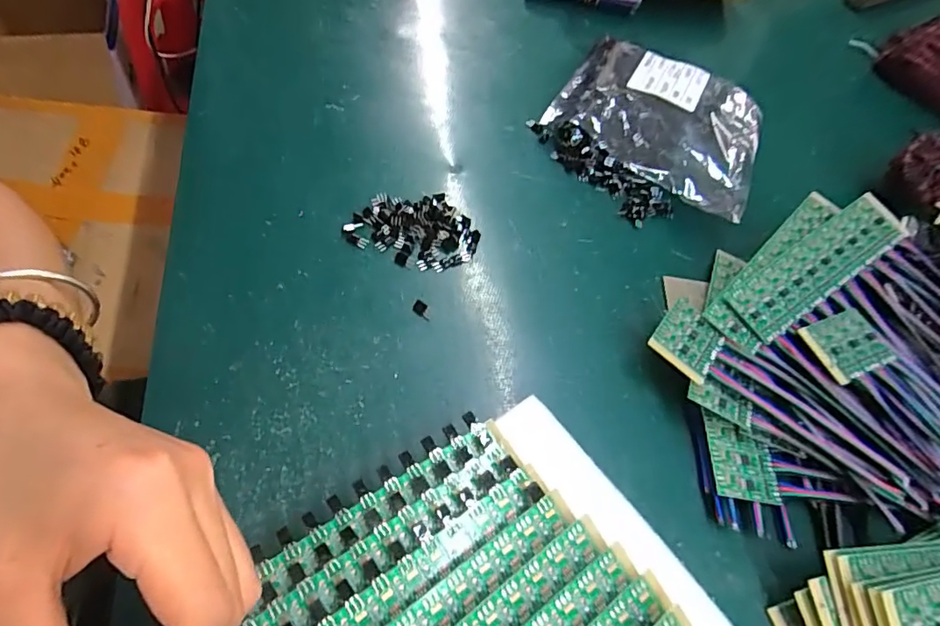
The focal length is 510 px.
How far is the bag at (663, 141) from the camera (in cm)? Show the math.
Edge pixels: (552, 100), (746, 205)
Physical span ≈ 16.3 cm
Span in pixels = √((746 - 552)² + (205 - 100)²) = 221 px
Distance from the camera = focal length · physical span / span in pixels = 510 · 16.3 / 221 = 37.6 cm
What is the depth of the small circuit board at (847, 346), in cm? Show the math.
Edge pixels: (798, 331), (896, 357)
Physical span ≈ 5.4 cm
Span in pixels = √((896 - 798)² + (357 - 331)²) = 101 px
Distance from the camera = focal length · physical span / span in pixels = 510 · 5.4 / 101 = 27.3 cm
